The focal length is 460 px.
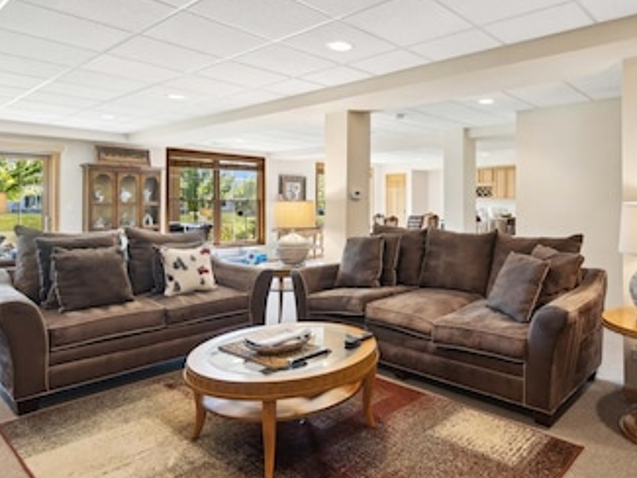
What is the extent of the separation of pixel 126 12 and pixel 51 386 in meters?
2.32

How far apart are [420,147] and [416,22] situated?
16.8 ft

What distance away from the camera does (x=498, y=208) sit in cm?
1028

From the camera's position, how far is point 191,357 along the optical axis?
270 cm

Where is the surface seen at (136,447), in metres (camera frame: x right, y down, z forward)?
(-0.86, 1.04, 2.68)

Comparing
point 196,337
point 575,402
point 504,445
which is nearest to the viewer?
point 504,445

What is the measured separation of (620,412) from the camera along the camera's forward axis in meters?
2.55

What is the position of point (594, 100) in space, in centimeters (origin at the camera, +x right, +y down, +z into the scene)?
(304, -151, 436)

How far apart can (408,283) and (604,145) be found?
105 inches

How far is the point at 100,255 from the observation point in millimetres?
3886

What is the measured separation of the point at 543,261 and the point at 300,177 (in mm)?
8628

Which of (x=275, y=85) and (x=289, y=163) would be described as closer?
(x=275, y=85)

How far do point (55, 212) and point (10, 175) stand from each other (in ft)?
2.52

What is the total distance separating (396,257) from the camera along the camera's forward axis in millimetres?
4157

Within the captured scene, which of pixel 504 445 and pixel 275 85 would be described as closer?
pixel 504 445

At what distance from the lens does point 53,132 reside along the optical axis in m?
7.76

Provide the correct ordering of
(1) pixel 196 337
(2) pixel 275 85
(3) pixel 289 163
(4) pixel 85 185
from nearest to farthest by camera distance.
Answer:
(1) pixel 196 337
(2) pixel 275 85
(4) pixel 85 185
(3) pixel 289 163

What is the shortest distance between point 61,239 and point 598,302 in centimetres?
401

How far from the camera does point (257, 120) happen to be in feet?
19.6

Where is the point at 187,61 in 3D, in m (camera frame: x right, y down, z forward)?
(-1.01, -1.49, 4.00)

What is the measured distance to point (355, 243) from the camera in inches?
166

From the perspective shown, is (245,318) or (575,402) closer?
(575,402)

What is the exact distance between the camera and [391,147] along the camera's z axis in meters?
8.06
